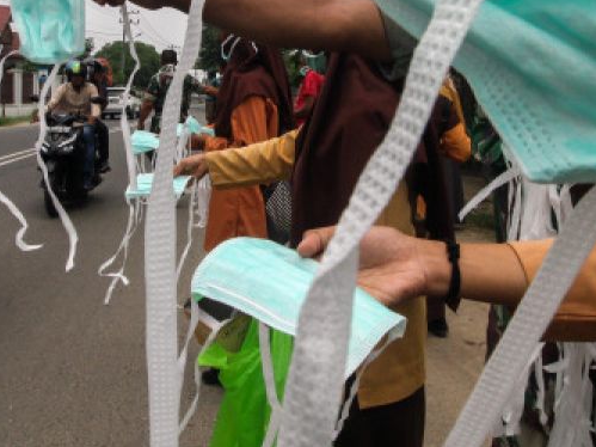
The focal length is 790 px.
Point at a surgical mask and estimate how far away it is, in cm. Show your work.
Position in the image: (284, 292)
Opposite edges: (201, 259), (397, 337)
Size in the image = √((397 − 201)² + (337 − 259)²) = 211 px
Actual size ≈ 16.5 cm
Distance from the camera = focal length × actual size ÷ size in the image = 790 × 16.5 ÷ 211 = 61.8 cm
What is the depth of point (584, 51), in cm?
40.3
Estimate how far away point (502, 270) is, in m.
0.563
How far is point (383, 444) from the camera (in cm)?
90.0
